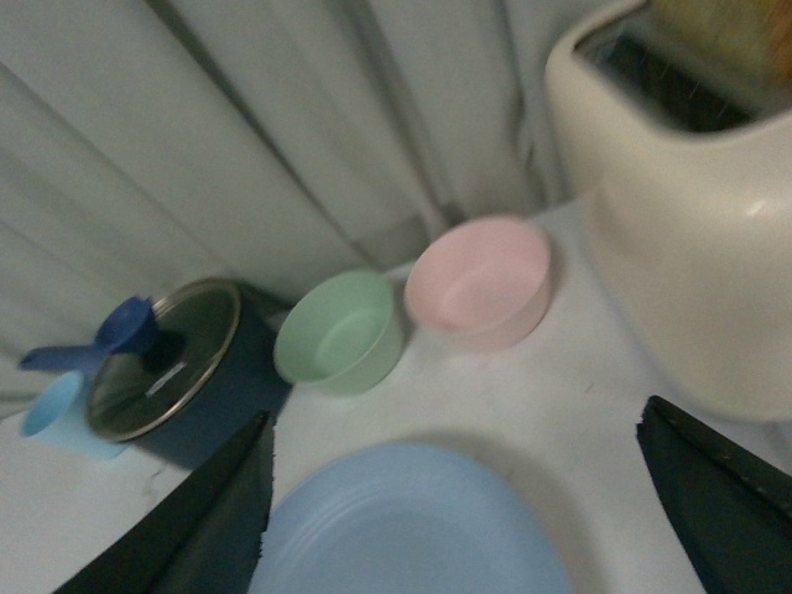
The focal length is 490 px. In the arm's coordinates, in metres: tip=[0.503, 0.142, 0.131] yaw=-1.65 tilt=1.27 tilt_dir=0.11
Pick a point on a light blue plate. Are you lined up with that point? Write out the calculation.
Light blue plate: pixel (405, 519)
Spot straight below the gripper: (623, 586)
Offset right in the image: about -0.118 m
Offset up in the image: about 0.047 m
Image right, in the arm's axes = (cos(yaw), sin(yaw)) = (cos(-1.65), sin(-1.65)) = (-0.079, -0.997)
Image up, in the arm's axes = (-sin(yaw), cos(yaw)) = (0.997, -0.079)
Move = offset right * image right + offset up * image up = -0.118 * (-0.079, -0.997) + 0.047 * (0.997, -0.079) = (0.056, 0.114) m
Goal = tip + move = (0.503, 0.142) + (0.056, 0.114) = (0.559, 0.256) m
Distance to move = sqrt(0.056^2 + 0.114^2) = 0.127 m
Lined up (within 0.02 m)? 0.127 >= 0.02, so no
